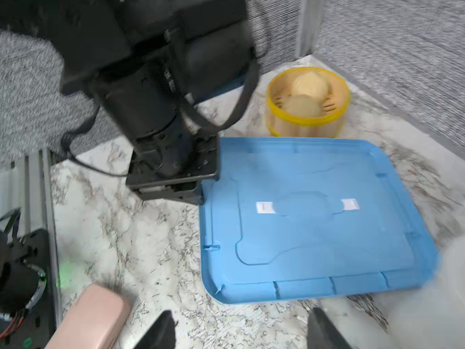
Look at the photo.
**Question:** Give me the width of the blue lid, please.
**Answer:** I'd estimate 32.4 centimeters.

**Question:** What's the camera depth reading for the blue lid?
**Answer:** It's roughly 33.2 centimeters from the lens.

